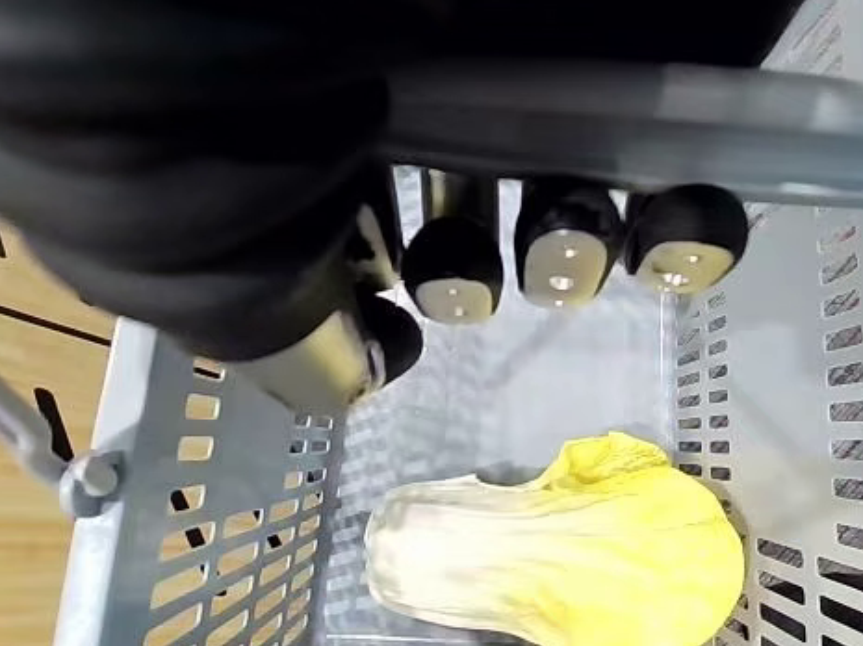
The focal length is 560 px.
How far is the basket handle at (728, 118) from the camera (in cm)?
7.2
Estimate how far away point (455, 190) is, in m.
0.092
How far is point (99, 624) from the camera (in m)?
0.149
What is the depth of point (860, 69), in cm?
19.5
